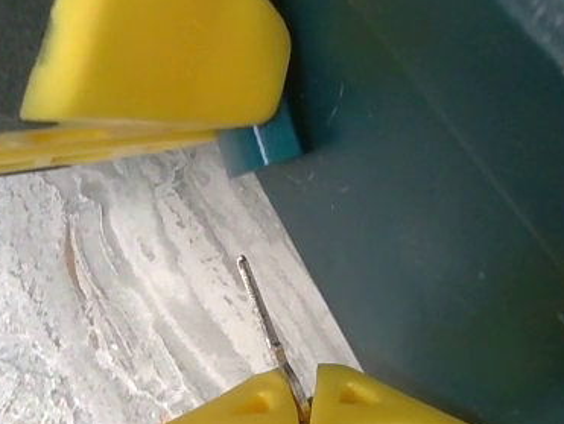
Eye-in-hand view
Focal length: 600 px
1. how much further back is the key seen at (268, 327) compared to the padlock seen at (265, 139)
0.058 m, approximately.
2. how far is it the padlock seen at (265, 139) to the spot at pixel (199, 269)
About 0.078 m, straight-line.
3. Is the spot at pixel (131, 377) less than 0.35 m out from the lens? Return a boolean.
True
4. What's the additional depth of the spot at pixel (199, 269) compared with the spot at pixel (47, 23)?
Around 0.107 m deeper.
